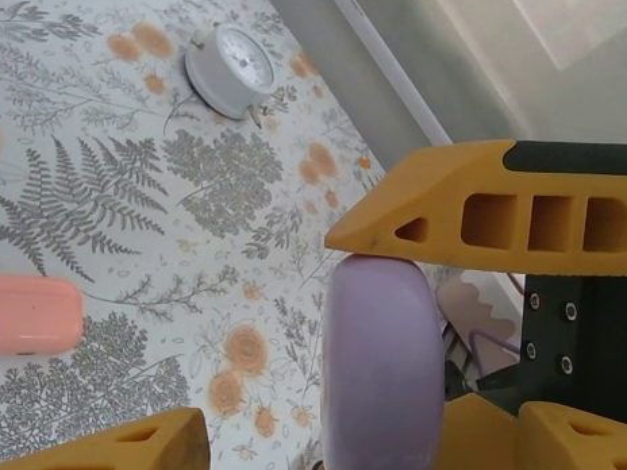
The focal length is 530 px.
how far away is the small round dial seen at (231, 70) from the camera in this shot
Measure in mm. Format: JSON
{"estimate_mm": 495}
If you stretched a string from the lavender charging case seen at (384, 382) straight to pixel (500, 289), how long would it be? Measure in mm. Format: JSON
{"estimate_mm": 558}
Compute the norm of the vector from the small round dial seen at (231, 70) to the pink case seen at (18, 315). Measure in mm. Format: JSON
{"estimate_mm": 292}
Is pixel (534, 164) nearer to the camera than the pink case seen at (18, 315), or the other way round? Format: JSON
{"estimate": "pixel (534, 164)"}
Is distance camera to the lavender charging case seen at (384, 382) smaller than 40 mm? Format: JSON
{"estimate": false}
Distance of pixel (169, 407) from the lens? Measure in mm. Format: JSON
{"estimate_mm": 354}
